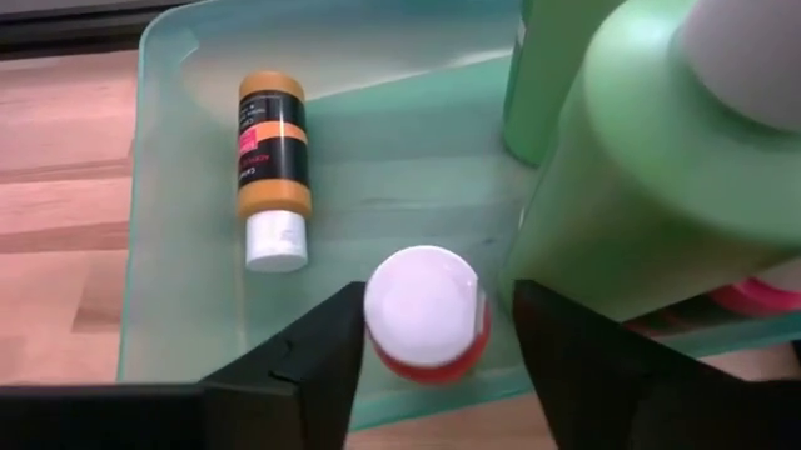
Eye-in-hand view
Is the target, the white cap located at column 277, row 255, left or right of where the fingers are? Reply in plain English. I'm going with left.
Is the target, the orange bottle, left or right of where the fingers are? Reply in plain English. I'm going with left.
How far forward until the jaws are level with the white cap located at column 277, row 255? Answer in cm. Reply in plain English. 6.6 cm or so.
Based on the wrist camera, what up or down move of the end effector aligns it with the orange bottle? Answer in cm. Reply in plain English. Move 0.3 cm up.
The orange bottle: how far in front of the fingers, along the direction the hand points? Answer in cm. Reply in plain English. 7.7 cm forward.
